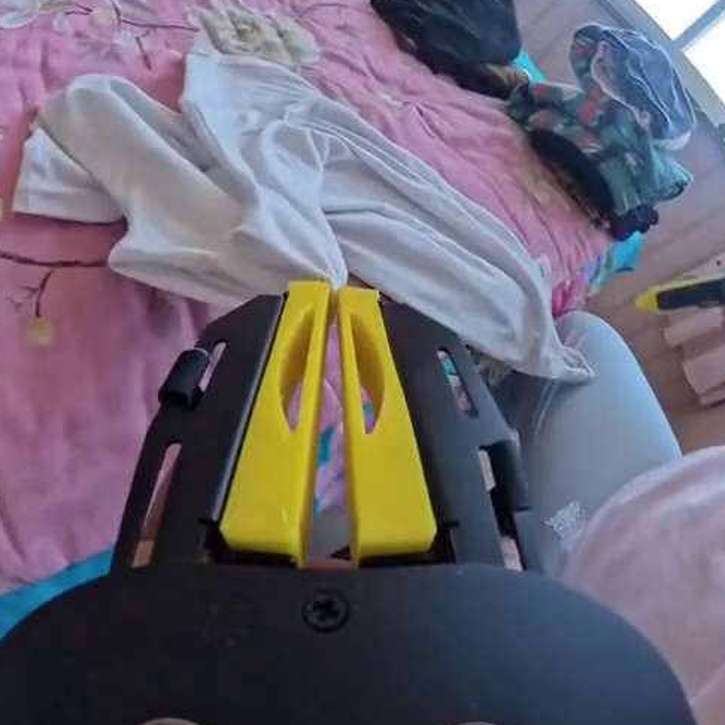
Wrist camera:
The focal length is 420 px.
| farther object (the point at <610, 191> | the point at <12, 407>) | The point at <610, 191> |
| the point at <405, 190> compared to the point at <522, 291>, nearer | The point at <405, 190> |
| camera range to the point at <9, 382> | 16.5 cm |
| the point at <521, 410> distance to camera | 51.6 cm |
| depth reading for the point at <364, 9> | 50.1 cm |
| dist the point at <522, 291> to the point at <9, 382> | 41.9 cm |
